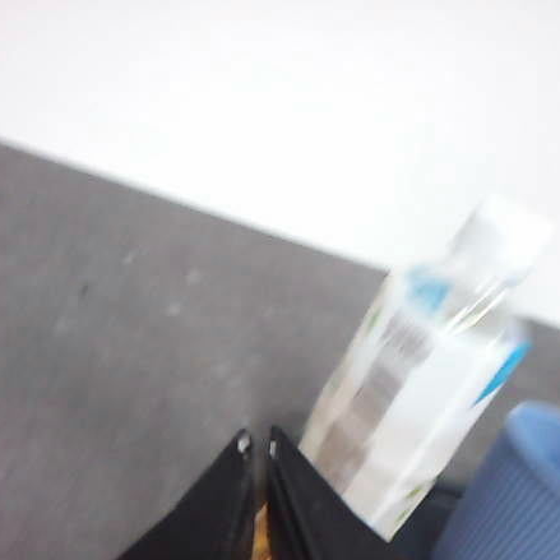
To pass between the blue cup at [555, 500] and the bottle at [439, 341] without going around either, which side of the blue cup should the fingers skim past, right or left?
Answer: left
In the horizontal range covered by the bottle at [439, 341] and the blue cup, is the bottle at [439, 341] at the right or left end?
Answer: left
